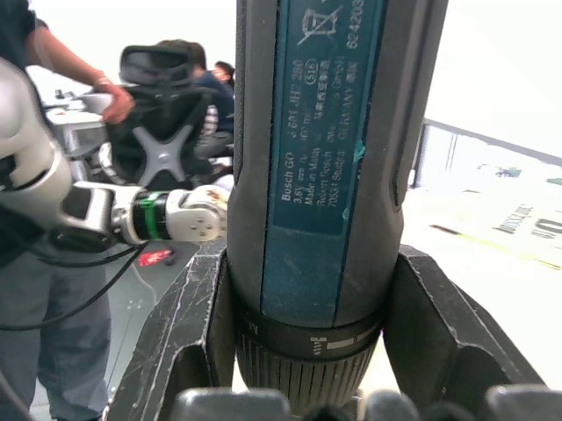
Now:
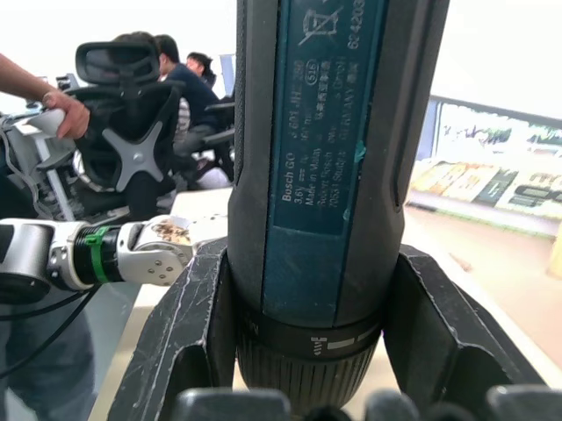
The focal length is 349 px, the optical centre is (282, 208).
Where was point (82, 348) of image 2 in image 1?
[101, 333]
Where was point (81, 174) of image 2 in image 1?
[106, 166]
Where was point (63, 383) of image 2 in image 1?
[80, 365]
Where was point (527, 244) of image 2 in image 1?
[544, 274]
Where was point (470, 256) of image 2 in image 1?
[491, 280]
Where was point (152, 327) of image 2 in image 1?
on the gripper
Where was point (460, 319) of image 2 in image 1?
on the gripper
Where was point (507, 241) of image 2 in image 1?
[526, 270]
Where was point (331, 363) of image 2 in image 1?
on the gripper
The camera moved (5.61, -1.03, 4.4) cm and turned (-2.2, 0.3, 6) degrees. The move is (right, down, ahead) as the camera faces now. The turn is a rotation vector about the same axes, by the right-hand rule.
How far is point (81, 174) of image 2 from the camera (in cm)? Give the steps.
In image 1: (106, 166)
Lens distortion: small
With the camera's turn undone = (106, 166) rotated by (2.2, -0.3, -6) degrees = (99, 171)
Disparity in x = 99 - 81 = 18 px
Pixels from centre = 99 - 282 = -183 px
Depth = (focal length · move right - pixels from centre · move ahead) / disparity = (349 · 5.61 - (-183) · 4.4) / 18 = (1957.89 - (-805.2)) / 18 = 2763.09 / 18 = 153.5 cm
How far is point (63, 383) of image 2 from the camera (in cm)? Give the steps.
In image 1: (80, 365)
Lens distortion: small
With the camera's turn undone = (80, 365) rotated by (2.2, -0.3, -6) degrees = (98, 369)
Disparity in x = 98 - 63 = 35 px
Pixels from centre = 98 - 282 = -184 px
Depth = (focal length · move right - pixels from centre · move ahead) / disparity = (349 · 5.61 - (-184) · 4.4) / 35 = (1957.89 - (-809.6)) / 35 = 2767.49 / 35 = 79.1 cm
